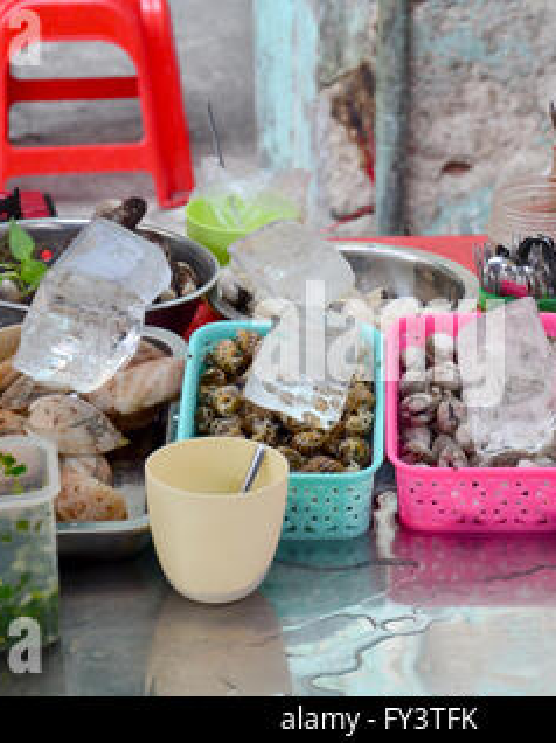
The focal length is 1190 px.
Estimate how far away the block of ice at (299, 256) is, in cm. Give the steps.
Endpoints: (228, 266), (351, 267)
Real size ≈ 17.8 cm
Apparent size = sqrt((351 - 228)^2 + (267 - 266)^2) = 123 px
Distance = focal length * real size / apparent size = 1190 * 17.8 / 123 = 172.2 cm
